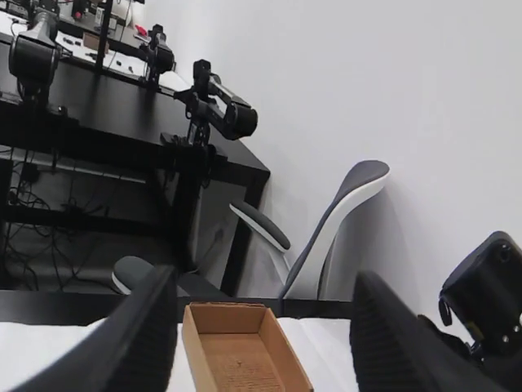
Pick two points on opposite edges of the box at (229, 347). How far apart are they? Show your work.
Real span ≈ 12.3 cm
Endpoints: (185, 347), (291, 347)
Span in pixels = 291 − 185 = 106 px
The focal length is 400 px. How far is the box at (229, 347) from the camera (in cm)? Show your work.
Depth = focal length × real span / span in pixels = 400 × 12.3 / 106 = 46.4 cm
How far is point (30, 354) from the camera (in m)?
0.412
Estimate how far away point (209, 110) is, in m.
1.050
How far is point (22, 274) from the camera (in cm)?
138.4
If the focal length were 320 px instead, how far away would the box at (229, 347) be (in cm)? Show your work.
Depth = focal length × real span / span in pixels = 320 × 12.3 / 106 = 37.1 cm
